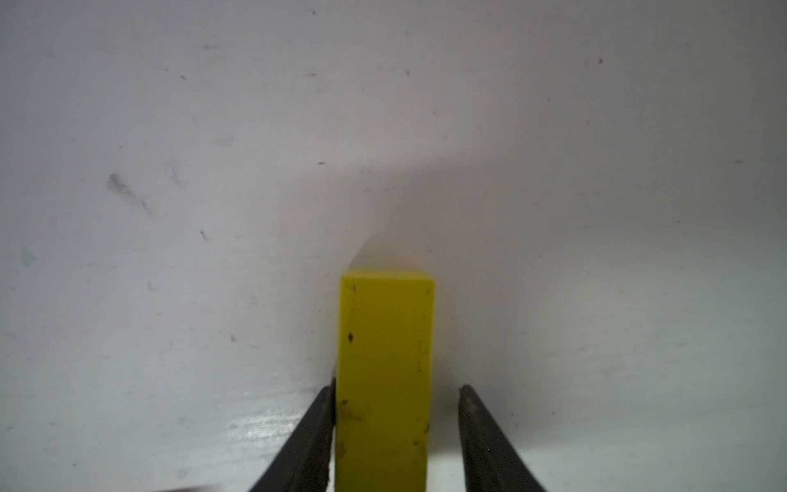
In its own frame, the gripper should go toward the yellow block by 2 mm left and 29 mm up.
